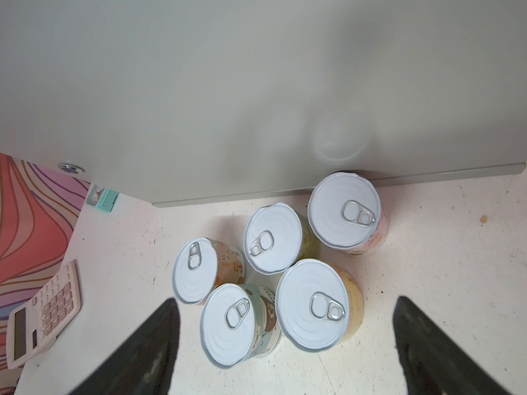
Measured from the fingertips, the white-lidded can at (348, 220) is 17.3 centimetres away.
